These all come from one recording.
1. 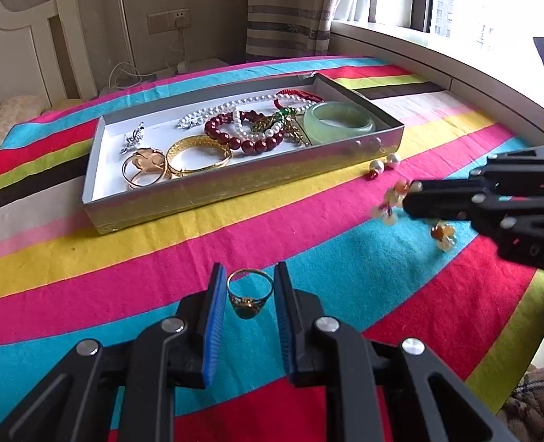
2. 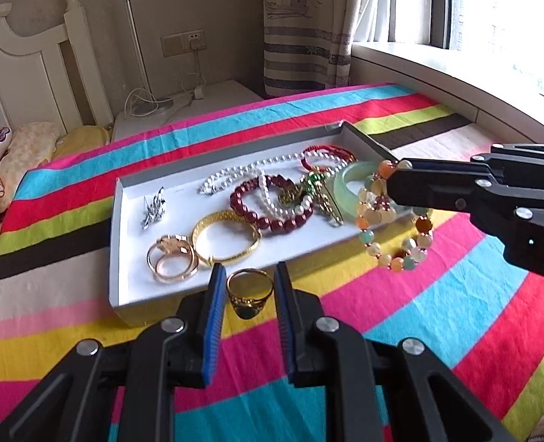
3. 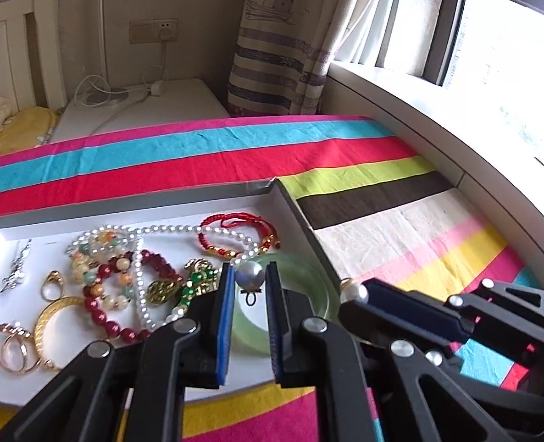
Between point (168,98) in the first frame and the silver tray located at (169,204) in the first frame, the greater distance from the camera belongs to point (168,98) in the first frame.
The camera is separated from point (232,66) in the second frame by 1047 mm.
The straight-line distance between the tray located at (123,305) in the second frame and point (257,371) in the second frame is 99 mm.
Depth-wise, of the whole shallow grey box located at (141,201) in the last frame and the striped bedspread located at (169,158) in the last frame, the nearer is the whole shallow grey box.
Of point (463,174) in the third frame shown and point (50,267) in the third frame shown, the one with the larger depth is point (463,174) in the third frame shown.
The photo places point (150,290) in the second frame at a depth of 210 mm.
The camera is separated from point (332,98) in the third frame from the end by 336 mm.
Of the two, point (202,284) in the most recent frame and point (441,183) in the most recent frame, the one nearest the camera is point (202,284) in the most recent frame.
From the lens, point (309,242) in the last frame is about 228 mm away.
